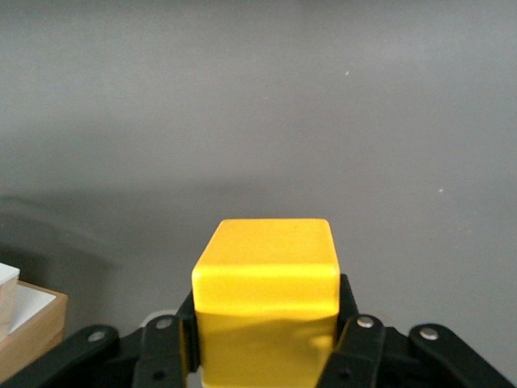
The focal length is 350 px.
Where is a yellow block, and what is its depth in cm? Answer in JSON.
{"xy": [265, 278], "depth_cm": 11.5}
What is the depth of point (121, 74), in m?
0.540
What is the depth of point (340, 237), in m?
0.582
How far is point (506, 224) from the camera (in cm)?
55.4
